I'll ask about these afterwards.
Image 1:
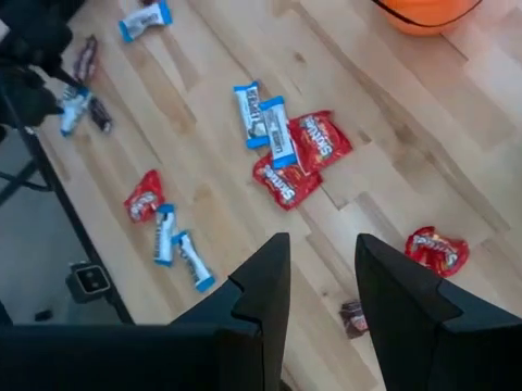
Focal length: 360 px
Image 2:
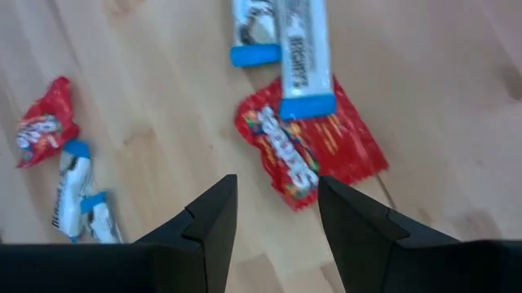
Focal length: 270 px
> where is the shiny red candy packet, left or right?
left
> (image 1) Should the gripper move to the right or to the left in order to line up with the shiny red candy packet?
right
